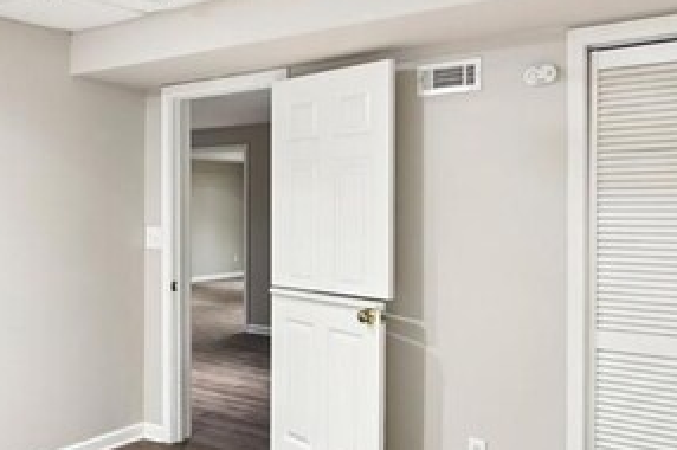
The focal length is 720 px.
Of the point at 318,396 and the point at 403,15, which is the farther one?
the point at 318,396

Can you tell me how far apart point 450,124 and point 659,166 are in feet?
2.90

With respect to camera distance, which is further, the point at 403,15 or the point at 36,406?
the point at 36,406

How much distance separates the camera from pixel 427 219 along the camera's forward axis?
364 cm

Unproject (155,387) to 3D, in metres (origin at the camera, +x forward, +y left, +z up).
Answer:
(4.60, 1.22, -1.06)

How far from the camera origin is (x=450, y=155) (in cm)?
358

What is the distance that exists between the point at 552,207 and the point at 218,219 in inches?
422

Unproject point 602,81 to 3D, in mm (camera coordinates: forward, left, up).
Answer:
(3279, -1087, 613)

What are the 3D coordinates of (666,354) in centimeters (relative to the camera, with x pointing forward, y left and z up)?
(322, -130, -52)

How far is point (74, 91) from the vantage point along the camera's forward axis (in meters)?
4.08

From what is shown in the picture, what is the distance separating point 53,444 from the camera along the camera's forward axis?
3979 mm

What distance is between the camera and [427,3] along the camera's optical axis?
2.97 meters

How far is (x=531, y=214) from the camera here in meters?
3.41

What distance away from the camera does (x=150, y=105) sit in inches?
180

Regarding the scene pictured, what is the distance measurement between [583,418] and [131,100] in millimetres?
3094

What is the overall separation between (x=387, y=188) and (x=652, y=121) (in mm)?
1112

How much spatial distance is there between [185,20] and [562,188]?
1948mm

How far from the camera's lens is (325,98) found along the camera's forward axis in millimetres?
3725

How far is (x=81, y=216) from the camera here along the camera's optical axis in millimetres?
4140

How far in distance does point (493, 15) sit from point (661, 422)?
5.91 ft
